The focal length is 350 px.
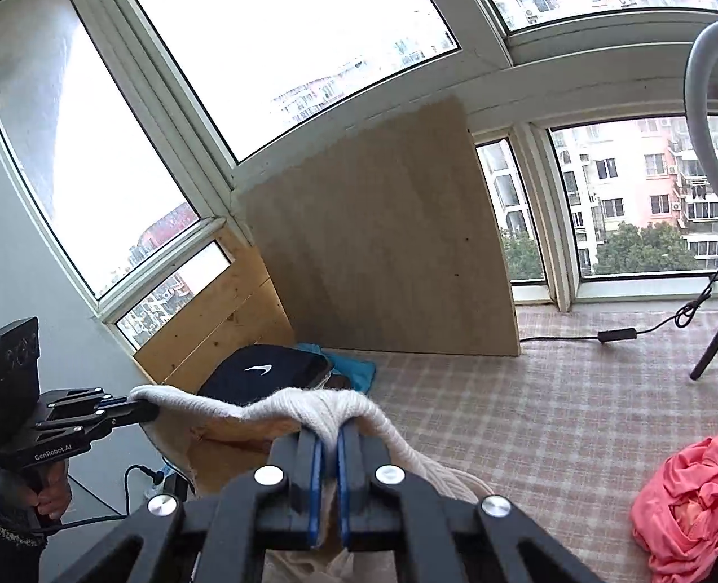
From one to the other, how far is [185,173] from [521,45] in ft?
2.594

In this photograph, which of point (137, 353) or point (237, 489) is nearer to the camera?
point (237, 489)

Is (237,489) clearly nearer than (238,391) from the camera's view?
Yes

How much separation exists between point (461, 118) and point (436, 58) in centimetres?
10.3

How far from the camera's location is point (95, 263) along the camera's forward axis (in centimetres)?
65.3

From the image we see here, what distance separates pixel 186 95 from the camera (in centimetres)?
66.6

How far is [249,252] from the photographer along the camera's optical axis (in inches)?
33.57

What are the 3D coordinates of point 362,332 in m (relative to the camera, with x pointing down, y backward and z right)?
(0.086, -0.725, 0.009)

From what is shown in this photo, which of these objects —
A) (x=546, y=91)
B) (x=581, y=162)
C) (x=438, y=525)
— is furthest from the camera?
(x=581, y=162)

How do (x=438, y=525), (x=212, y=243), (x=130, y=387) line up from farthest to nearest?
1. (x=212, y=243)
2. (x=130, y=387)
3. (x=438, y=525)

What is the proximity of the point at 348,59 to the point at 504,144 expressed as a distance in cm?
29.2

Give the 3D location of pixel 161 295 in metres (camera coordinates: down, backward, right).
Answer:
(0.003, -0.737, -0.472)

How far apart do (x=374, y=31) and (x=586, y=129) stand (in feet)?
1.188

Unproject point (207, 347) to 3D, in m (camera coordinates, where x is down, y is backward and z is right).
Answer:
(0.126, -0.744, -0.350)

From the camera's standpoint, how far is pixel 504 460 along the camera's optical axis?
1.294ft

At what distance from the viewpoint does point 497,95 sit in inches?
15.73

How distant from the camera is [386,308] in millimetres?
657

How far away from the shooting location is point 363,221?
59.8 cm

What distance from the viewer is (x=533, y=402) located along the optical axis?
44.6 cm

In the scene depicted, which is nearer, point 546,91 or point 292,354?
point 546,91

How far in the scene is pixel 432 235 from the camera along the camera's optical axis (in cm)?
53.4

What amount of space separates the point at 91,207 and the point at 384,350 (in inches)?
30.73

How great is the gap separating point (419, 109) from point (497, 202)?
22.2cm
